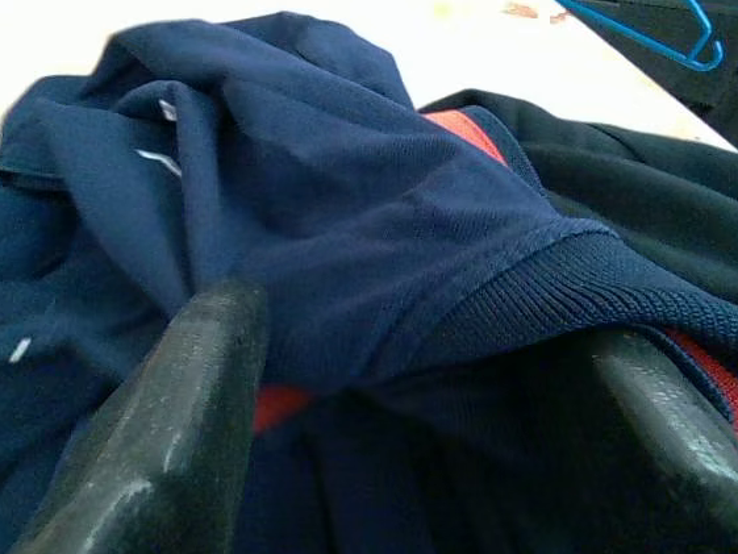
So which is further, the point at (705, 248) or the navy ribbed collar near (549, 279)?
The point at (705, 248)

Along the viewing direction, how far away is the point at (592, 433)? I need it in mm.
About 69 millimetres

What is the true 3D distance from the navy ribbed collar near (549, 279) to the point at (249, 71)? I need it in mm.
About 102 millimetres

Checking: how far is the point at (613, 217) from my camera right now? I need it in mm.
About 166 millimetres

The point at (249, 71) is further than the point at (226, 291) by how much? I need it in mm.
About 53 millimetres

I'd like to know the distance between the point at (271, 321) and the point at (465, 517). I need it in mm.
About 53 millimetres

